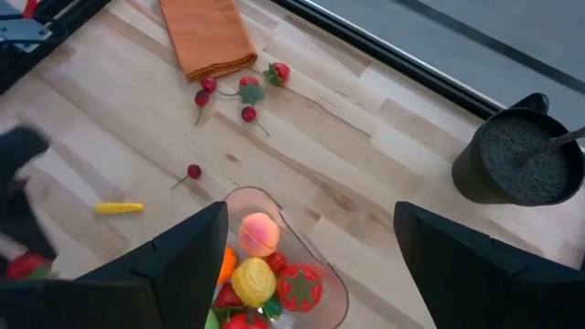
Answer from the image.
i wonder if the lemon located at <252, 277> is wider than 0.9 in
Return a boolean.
True
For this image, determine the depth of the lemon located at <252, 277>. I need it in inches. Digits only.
13.4
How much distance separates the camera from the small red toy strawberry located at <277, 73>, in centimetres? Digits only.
45.6
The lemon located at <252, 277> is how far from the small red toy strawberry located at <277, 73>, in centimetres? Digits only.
29.3
